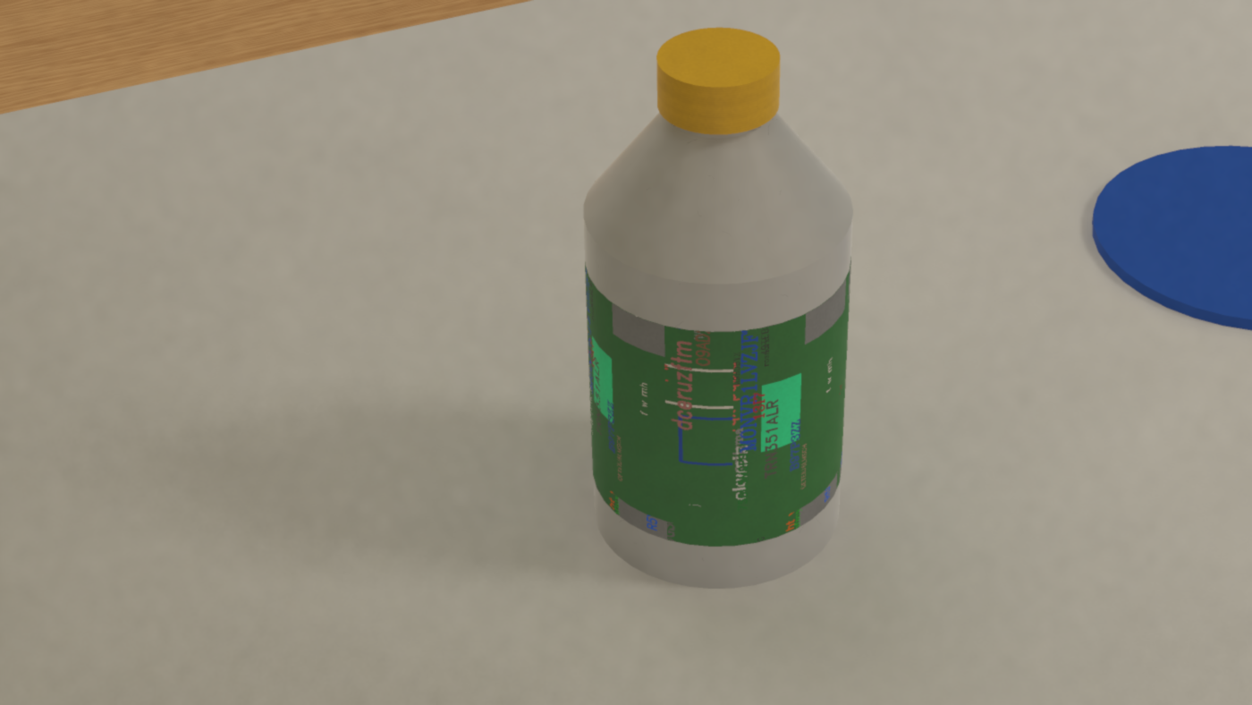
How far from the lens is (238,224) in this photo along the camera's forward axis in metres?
0.744

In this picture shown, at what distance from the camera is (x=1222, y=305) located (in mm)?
688

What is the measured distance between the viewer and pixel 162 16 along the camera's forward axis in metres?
2.183

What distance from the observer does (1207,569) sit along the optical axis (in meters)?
0.596

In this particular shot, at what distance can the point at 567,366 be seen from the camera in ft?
2.218

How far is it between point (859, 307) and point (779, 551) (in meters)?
0.130

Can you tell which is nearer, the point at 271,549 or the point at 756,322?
the point at 756,322

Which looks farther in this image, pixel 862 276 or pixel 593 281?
pixel 862 276

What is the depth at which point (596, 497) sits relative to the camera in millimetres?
609

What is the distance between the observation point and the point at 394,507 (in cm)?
62.4

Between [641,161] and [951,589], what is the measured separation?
0.145m

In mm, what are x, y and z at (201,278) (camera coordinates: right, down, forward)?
(-137, -24, 719)

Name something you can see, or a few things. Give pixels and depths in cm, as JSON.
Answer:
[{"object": "bottle", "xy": [717, 327], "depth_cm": 54.3}]

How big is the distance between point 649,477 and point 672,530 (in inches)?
0.68

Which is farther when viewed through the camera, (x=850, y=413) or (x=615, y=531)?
(x=850, y=413)

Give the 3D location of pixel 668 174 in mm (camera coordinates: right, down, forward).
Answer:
(10, -43, 540)

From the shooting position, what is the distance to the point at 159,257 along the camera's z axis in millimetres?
729

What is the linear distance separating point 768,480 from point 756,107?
0.333 feet
